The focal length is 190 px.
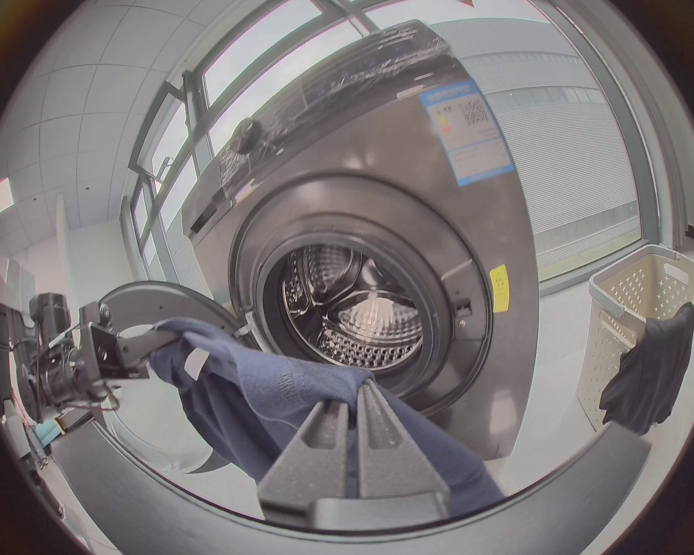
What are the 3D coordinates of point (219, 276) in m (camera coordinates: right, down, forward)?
(-0.277, -0.001, 0.357)

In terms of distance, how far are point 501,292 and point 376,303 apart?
0.418m

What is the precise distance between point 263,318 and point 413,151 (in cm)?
36.4

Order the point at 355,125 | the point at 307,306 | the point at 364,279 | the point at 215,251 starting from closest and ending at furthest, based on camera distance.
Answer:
1. the point at 355,125
2. the point at 215,251
3. the point at 364,279
4. the point at 307,306

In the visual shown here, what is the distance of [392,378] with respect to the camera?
12.74 inches

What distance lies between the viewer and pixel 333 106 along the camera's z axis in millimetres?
173

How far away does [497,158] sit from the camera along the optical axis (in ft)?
0.458

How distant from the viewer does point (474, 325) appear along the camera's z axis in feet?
0.677

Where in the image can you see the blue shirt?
[275, 384]

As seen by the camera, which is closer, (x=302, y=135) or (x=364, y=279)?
(x=302, y=135)

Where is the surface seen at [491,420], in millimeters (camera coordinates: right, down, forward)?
(256, 257, 230)

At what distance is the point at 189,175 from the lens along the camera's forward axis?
135.2 cm

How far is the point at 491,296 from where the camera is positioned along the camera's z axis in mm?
185

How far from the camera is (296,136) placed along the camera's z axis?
200mm

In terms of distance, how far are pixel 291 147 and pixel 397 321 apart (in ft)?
1.739

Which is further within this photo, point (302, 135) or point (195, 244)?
point (195, 244)

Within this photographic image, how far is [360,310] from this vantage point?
611 mm

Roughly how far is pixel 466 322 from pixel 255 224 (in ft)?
1.123
